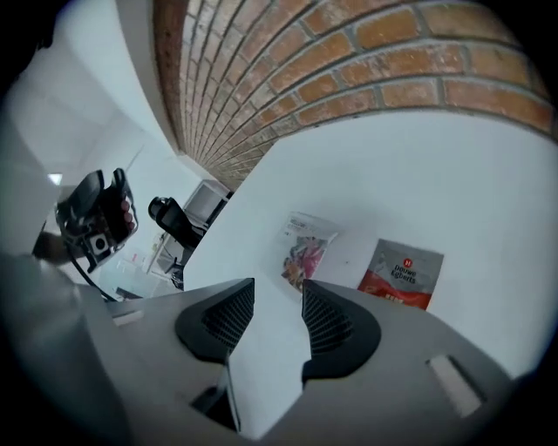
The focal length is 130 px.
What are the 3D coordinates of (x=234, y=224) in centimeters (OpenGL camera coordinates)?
(-10.7, -1.3, -30.7)

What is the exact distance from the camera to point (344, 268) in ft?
0.386

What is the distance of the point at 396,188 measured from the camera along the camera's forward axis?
11.9 cm

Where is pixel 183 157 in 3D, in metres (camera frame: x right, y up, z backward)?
(-1.792, 1.165, -2.022)

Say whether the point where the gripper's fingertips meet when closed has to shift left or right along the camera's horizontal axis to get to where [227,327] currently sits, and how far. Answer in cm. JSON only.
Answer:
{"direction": "left", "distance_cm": 2.5}

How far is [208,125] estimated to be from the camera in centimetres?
64.5

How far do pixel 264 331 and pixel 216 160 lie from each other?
4.936 ft

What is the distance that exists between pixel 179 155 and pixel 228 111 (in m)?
2.332

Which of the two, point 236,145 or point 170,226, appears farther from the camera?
point 170,226

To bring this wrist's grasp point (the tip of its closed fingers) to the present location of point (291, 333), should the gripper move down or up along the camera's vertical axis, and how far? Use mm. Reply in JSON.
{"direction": "down", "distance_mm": 66}

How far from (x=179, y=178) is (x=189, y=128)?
1.687m

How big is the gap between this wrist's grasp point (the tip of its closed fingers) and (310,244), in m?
0.072

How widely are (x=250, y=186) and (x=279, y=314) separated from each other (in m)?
0.322

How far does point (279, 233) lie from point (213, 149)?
46.02 inches

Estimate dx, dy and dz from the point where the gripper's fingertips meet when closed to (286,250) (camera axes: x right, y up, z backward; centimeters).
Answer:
(1.8, 1.0, -6.8)

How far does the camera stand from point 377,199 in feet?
0.422

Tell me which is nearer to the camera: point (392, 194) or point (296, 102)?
point (392, 194)

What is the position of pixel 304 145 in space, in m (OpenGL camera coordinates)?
(0.067, 0.189, -0.305)

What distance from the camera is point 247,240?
0.785 feet

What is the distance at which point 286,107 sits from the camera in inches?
12.40

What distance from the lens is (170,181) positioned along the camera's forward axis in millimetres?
2010

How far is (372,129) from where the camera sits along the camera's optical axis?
0.184 m

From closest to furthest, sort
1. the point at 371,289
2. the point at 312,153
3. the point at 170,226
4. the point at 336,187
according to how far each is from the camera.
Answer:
the point at 371,289, the point at 336,187, the point at 312,153, the point at 170,226

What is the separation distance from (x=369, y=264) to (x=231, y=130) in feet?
2.526

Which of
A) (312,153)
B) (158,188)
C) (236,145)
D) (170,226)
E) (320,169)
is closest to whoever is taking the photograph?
(320,169)

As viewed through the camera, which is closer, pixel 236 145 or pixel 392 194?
pixel 392 194

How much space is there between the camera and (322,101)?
24.4cm
